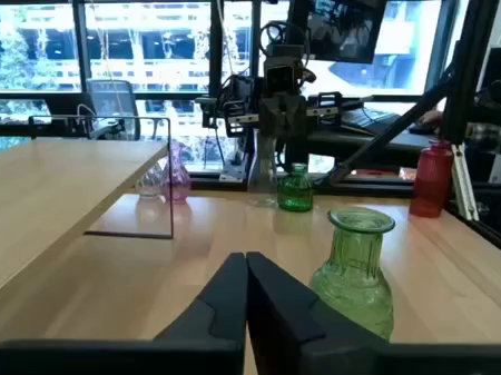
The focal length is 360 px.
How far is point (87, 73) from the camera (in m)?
3.056
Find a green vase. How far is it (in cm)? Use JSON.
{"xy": [351, 285], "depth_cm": 27.4}
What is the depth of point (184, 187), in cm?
69.4
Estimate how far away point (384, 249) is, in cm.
51.4
